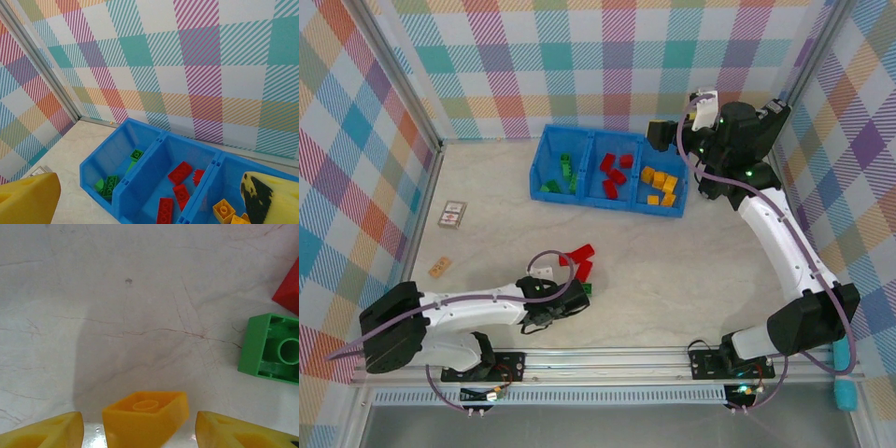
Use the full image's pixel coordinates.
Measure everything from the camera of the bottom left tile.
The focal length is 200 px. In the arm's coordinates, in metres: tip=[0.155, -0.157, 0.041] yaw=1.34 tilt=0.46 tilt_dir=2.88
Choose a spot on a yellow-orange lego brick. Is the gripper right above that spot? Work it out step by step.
Yellow-orange lego brick: pixel (145, 425)
Going straight down, the gripper lands at: (138, 422)
Error right in the picture ~ 0.002 m
Error up in the picture ~ 0.003 m
Picture right, in the arm's axes = (cos(yaw), sin(yaw)) = (cos(1.34), sin(1.34)) = (0.229, 0.973)
Picture up, in the arm's axes = (-sin(yaw), cos(yaw)) = (-0.973, 0.229)
Move = error right * picture right + error up * picture up = 0.002 * (0.229, 0.973) + 0.003 * (-0.973, 0.229) = (-0.002, 0.003) m
Target = tip + move = (0.155, -0.157) + (-0.002, 0.003) = (0.153, -0.154) m
Length of the move = sqrt((-0.002)**2 + 0.003**2) = 0.004 m
Lined up (within 0.02 m)? 0.004 < 0.02, so yes
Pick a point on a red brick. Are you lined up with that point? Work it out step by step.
Red brick: pixel (293, 287)
Going straight down, the gripper lands at: (138, 422)
Error right in the picture ~ 0.081 m
Error up in the picture ~ 0.065 m
Picture right, in the arm's axes = (cos(yaw), sin(yaw)) = (cos(1.34), sin(1.34)) = (0.229, 0.973)
Picture up, in the arm's axes = (-sin(yaw), cos(yaw)) = (-0.973, 0.229)
Move = error right * picture right + error up * picture up = 0.081 * (0.229, 0.973) + 0.065 * (-0.973, 0.229) = (-0.045, 0.094) m
Target = tip + move = (0.155, -0.157) + (-0.045, 0.094) = (0.110, -0.063) m
Length of the move = sqrt((-0.045)**2 + 0.094**2) = 0.104 m
Lined up (within 0.02 m)? 0.104 >= 0.02, so no
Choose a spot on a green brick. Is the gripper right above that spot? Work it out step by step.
Green brick: pixel (275, 349)
Going straight down, the gripper lands at: (138, 422)
Error right in the picture ~ 0.068 m
Error up in the picture ~ 0.033 m
Picture right, in the arm's axes = (cos(yaw), sin(yaw)) = (cos(1.34), sin(1.34)) = (0.229, 0.973)
Picture up, in the arm's axes = (-sin(yaw), cos(yaw)) = (-0.973, 0.229)
Move = error right * picture right + error up * picture up = 0.068 * (0.229, 0.973) + 0.033 * (-0.973, 0.229) = (-0.017, 0.074) m
Target = tip + move = (0.155, -0.157) + (-0.017, 0.074) = (0.138, -0.083) m
Length of the move = sqrt((-0.017)**2 + 0.074**2) = 0.076 m
Lined up (within 0.02 m)? 0.076 >= 0.02, so no
